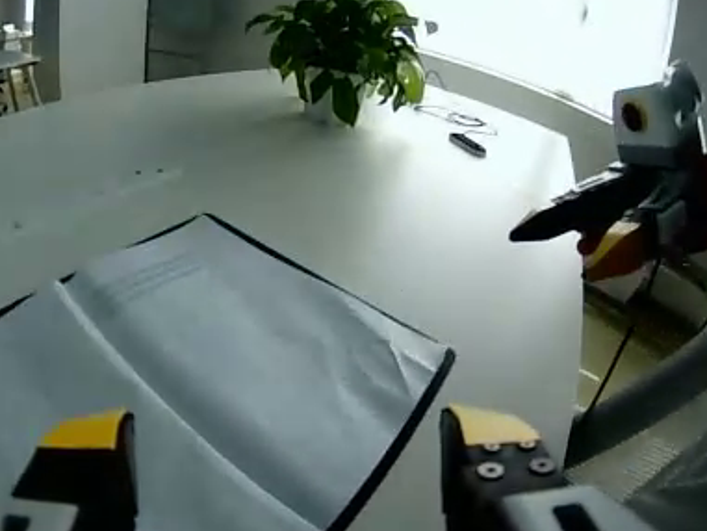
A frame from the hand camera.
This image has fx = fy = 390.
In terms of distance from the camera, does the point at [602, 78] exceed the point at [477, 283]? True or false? true
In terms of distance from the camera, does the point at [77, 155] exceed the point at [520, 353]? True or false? true
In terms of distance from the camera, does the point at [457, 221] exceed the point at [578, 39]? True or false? false
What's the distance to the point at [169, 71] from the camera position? ~118 inches
